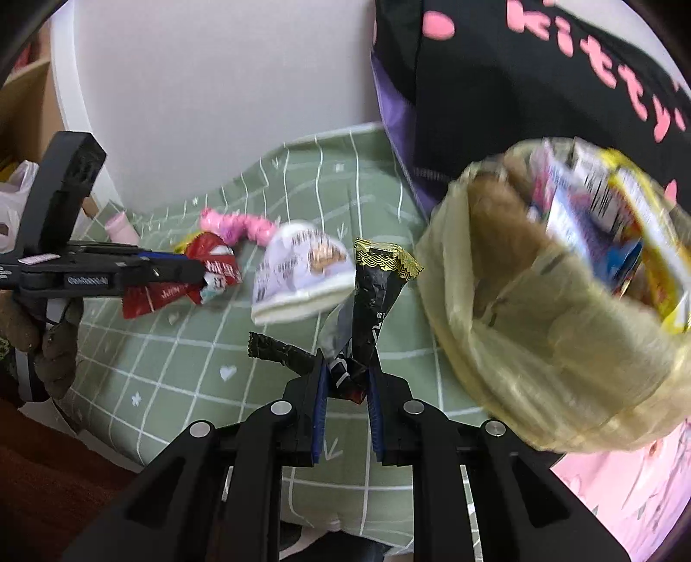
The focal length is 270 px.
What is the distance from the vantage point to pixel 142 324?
0.242 meters

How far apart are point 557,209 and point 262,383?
0.242 meters

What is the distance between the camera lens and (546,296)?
0.292ft

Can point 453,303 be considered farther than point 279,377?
No

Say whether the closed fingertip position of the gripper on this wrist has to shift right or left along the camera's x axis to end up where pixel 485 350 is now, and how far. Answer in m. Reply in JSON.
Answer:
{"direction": "right", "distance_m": 0.072}

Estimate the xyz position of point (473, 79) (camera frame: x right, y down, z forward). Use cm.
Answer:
(11.9, -19.6, 16.7)

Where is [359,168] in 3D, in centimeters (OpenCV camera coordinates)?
(1.6, -14.4, 29.2)

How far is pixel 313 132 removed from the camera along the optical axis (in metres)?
0.331

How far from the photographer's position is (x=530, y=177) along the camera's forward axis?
147mm

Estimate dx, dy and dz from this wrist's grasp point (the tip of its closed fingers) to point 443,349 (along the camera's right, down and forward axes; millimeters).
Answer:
(65, 3, 40)

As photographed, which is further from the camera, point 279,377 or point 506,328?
point 279,377

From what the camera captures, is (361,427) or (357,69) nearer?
(361,427)

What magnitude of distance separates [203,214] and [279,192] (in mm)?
110

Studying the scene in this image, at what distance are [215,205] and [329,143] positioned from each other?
0.222 metres

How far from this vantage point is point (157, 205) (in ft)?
1.366

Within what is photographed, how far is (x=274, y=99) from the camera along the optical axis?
291mm

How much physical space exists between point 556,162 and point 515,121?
0.216 ft

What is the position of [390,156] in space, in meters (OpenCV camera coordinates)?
(0.055, -0.165, 0.295)

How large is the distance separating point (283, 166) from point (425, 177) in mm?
186

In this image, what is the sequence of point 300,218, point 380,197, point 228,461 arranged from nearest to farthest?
point 228,461, point 380,197, point 300,218

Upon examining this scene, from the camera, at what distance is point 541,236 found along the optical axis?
8.9cm

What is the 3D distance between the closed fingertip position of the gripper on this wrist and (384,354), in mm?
73

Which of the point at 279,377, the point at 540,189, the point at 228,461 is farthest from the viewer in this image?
the point at 279,377

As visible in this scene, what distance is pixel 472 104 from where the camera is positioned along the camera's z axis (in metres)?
0.182

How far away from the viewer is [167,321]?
242 millimetres

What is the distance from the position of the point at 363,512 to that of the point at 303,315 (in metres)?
0.164

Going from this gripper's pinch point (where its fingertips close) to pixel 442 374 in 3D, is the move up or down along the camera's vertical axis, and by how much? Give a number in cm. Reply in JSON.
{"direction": "down", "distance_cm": 2.2}
